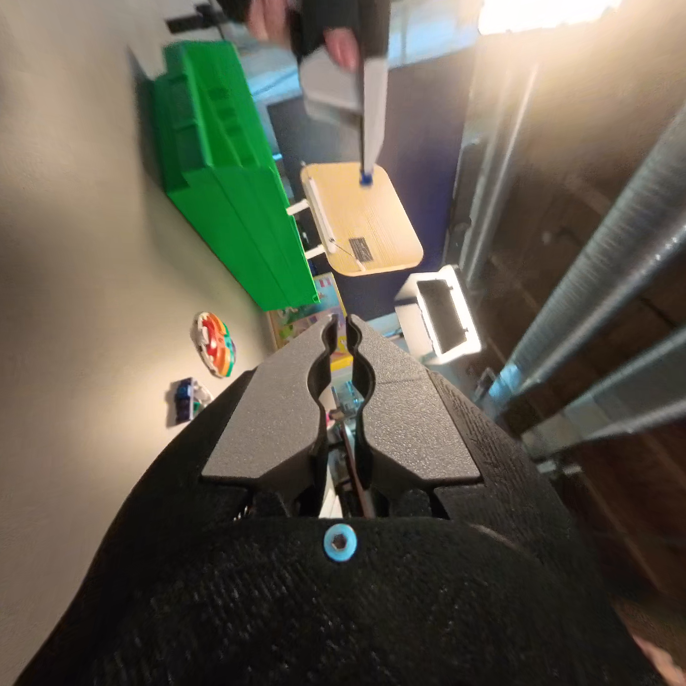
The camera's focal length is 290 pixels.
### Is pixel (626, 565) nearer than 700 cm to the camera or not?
yes

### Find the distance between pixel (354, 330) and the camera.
Around 12.0 cm.

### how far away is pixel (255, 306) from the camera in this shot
About 47.3 cm from the camera.

